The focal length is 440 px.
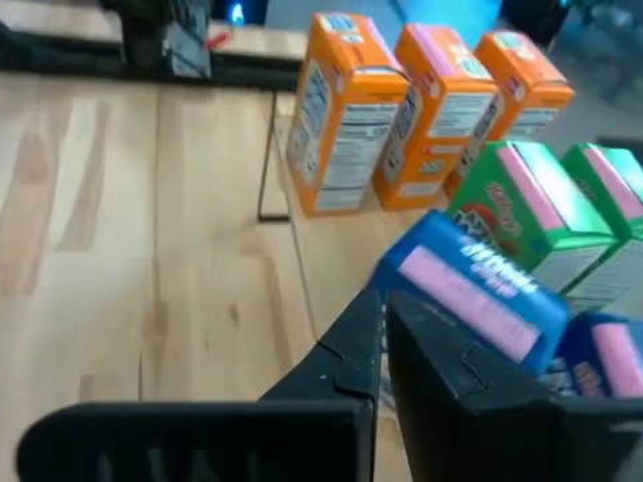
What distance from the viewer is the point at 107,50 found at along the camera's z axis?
24.47 inches

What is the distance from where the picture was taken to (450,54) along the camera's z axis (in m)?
0.280

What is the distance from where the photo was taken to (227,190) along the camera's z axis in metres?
0.530

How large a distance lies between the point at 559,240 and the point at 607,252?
0.055 meters

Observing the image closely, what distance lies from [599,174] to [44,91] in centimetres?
62.7

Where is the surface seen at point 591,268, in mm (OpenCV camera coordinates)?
(151, 15, 233)

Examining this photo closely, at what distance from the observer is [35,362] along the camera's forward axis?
0.372 m

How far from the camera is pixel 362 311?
0.294ft

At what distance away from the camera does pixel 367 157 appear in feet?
0.959

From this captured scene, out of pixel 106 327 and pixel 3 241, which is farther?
pixel 3 241

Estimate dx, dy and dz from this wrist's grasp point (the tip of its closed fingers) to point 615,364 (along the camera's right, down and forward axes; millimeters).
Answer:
(91, 28, 45)

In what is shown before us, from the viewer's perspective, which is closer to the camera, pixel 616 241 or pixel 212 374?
pixel 616 241

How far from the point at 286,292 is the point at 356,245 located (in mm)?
157

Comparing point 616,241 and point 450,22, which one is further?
point 450,22

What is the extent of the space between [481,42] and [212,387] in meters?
0.358

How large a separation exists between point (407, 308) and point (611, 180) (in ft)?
0.675

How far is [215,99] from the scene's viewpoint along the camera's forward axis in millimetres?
632

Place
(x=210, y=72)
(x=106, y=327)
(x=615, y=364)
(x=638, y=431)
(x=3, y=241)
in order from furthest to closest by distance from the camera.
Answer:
(x=210, y=72) > (x=3, y=241) > (x=106, y=327) > (x=615, y=364) > (x=638, y=431)

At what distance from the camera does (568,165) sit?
10.11 inches

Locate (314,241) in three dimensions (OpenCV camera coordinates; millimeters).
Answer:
(-5, 0, 320)

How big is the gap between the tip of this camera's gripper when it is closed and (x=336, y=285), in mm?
192

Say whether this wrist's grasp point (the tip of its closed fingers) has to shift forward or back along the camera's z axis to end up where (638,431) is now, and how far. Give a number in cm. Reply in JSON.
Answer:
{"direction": "back", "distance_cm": 7.6}

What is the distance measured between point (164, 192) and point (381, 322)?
470 mm

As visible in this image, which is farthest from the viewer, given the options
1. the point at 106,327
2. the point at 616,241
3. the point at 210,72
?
the point at 210,72

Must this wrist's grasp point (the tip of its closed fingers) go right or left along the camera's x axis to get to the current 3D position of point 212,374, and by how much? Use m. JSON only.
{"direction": "left", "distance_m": 0.114}

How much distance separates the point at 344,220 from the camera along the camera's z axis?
339 millimetres

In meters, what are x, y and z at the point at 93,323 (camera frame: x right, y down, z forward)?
(-0.203, 0.074, 0.401)
